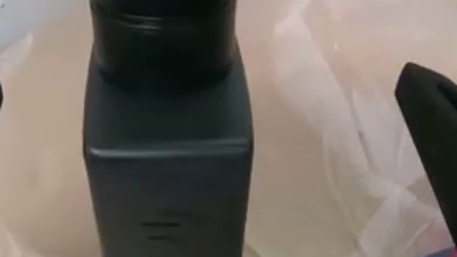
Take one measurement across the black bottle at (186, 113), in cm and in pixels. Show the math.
Physical span: about 3.2 cm
Opposite edges: (84, 115), (249, 112)
Span in pixels = sqrt((249 - 84)^2 + (115 - 112)^2) = 165 px
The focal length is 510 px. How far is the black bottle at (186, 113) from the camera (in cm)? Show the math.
Distance from the camera = focal length * physical span / span in pixels = 510 * 3.2 / 165 = 9.9 cm
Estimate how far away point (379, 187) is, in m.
0.210
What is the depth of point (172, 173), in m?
0.095
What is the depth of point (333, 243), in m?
0.191
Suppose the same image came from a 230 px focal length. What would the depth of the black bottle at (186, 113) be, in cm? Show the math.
Distance from the camera = focal length * physical span / span in pixels = 230 * 3.2 / 165 = 4.5 cm
